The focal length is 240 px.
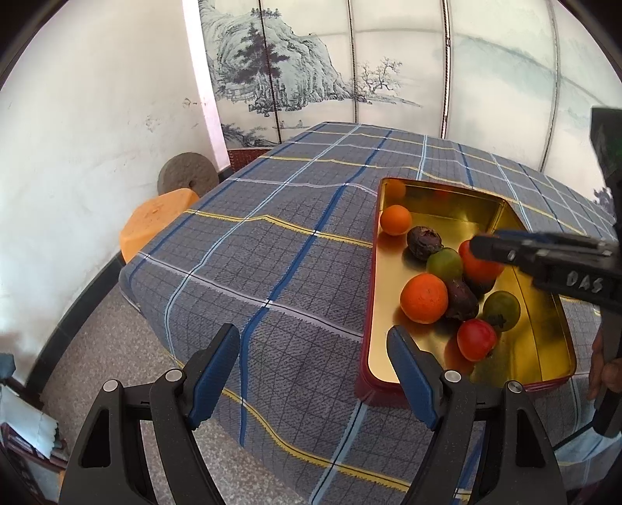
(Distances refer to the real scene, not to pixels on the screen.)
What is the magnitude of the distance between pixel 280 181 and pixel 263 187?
0.032 meters

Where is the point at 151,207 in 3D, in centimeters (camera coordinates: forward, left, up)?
(74.4, 61.3, 21.0)

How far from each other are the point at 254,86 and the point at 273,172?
1190 millimetres

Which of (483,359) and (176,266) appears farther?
(176,266)

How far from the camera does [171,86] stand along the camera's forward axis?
40.10 inches

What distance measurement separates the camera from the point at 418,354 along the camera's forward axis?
0.084 metres

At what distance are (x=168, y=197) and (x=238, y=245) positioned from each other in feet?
2.391

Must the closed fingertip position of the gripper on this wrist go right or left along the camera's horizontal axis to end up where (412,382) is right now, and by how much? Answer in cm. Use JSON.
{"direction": "right", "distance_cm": 3.9}

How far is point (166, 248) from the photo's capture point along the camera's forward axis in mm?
283

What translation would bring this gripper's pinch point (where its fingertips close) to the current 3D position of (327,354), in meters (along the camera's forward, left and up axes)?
(0.040, -0.012, -0.035)

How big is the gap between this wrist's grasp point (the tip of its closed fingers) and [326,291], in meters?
0.085

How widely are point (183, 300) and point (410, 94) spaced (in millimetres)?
1104

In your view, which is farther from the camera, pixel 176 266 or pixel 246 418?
pixel 176 266

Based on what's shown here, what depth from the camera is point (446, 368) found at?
150mm

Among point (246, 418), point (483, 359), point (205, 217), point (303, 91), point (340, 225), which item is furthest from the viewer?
point (303, 91)

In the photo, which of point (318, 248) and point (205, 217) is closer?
point (318, 248)

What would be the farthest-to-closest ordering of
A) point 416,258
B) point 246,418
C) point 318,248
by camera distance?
point 318,248
point 416,258
point 246,418

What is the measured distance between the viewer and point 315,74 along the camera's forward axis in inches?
38.51

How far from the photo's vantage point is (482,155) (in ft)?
1.546

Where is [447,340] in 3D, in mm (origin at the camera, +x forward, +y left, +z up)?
(166, -111, -64)

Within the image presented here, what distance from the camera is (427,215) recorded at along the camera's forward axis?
0.280m

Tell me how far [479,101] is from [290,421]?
1.101m

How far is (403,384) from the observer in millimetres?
86

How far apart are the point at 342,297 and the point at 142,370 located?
1034 millimetres

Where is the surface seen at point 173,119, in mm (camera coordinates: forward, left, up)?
(1168, 908, 947)

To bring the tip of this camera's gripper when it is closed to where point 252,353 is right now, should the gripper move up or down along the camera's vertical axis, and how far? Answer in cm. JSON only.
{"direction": "down", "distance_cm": 3.7}

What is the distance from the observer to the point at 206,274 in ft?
0.784
